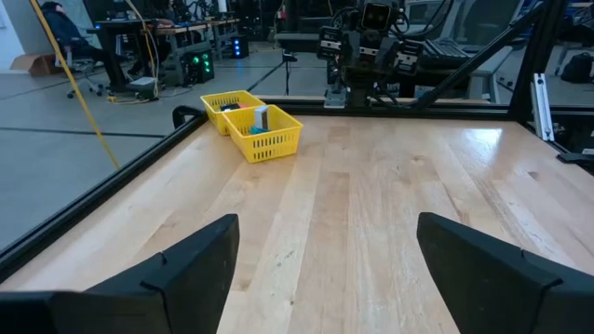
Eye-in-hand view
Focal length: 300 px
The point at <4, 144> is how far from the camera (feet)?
Looks like 9.6 feet.

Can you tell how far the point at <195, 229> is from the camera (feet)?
Approximately 1.2 feet.

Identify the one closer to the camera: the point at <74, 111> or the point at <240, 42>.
The point at <74, 111>, it seems.

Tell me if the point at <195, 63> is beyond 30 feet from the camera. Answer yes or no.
no

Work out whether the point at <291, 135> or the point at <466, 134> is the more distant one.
It's the point at <466, 134>.

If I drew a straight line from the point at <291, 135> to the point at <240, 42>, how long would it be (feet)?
Best guess: 16.4 feet.

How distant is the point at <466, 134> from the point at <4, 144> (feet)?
Close to 13.0 feet.

